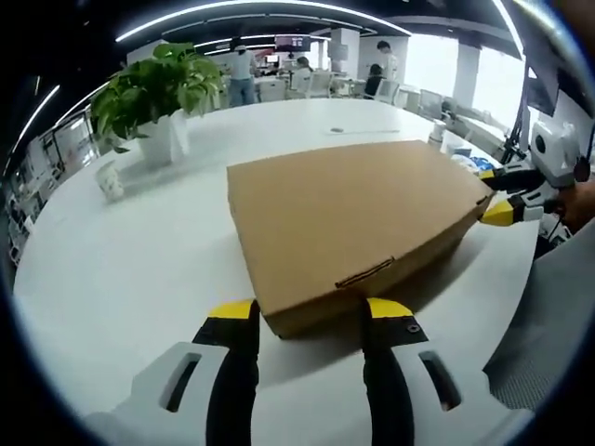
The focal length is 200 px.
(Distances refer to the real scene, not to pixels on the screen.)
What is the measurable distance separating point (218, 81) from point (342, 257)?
562 millimetres

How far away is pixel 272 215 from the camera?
13.2 centimetres

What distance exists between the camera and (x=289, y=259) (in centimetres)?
10.6

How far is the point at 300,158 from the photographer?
0.19 metres

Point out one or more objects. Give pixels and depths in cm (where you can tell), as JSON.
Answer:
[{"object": "white bench", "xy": [112, 268]}, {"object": "shoe box", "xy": [358, 218], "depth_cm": 12.9}]

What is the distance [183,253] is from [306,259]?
19.0 cm

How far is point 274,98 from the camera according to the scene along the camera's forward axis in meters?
2.72

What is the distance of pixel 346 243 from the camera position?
114mm

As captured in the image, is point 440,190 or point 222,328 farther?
point 440,190

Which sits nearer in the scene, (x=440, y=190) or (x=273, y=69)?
(x=440, y=190)

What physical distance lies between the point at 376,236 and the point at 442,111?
13.949ft

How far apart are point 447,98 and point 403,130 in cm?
453.7

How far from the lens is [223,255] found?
0.704 ft

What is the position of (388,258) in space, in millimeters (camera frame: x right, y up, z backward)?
(48, -25, -105)

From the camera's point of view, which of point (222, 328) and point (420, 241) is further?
point (420, 241)

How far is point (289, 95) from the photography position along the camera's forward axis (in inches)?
106.51

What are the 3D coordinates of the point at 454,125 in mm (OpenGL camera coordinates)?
(3042, 1832, -2874)

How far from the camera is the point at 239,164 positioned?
187 millimetres
